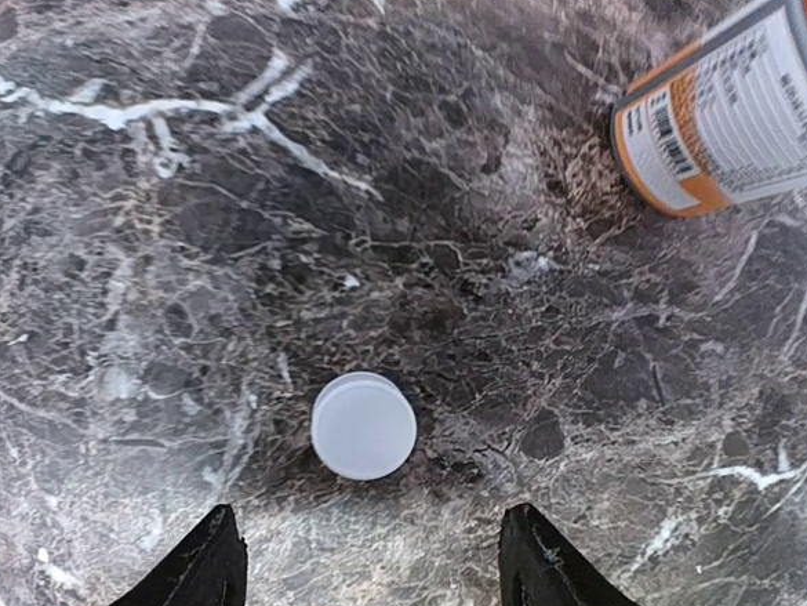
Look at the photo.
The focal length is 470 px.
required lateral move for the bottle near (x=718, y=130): right
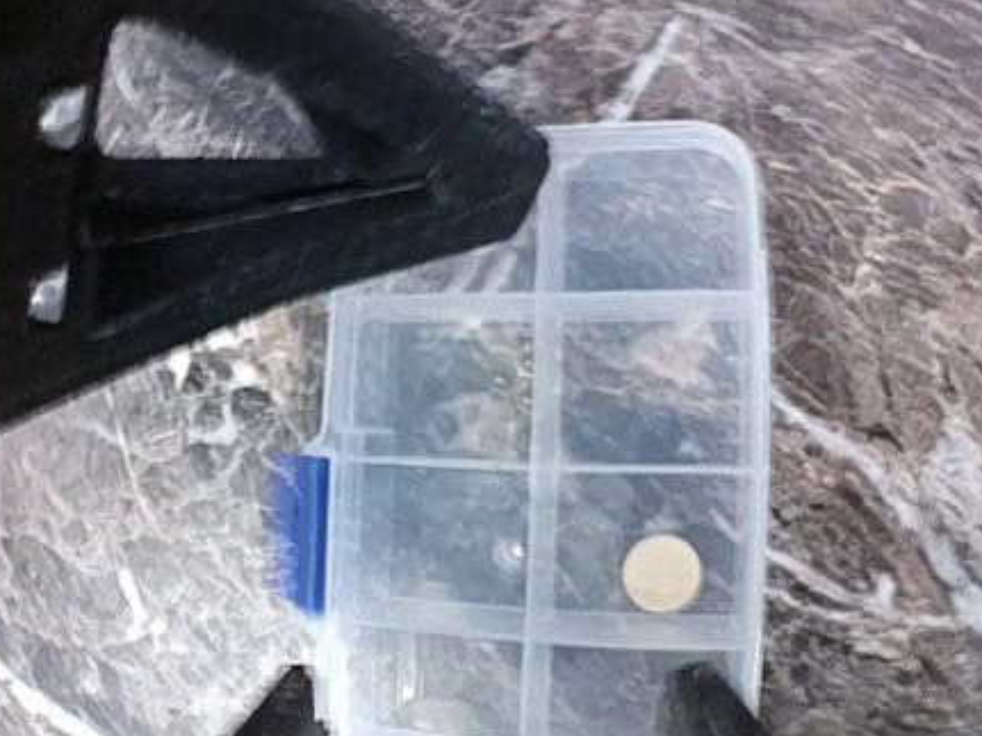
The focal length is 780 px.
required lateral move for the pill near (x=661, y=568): right
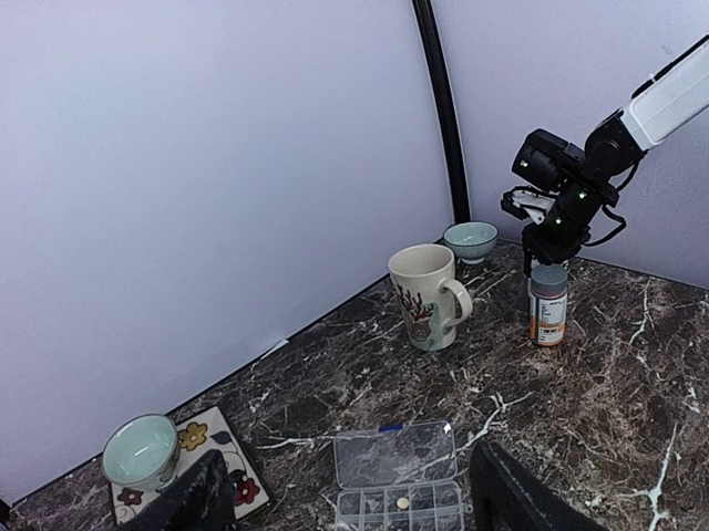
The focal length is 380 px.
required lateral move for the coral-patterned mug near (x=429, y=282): right
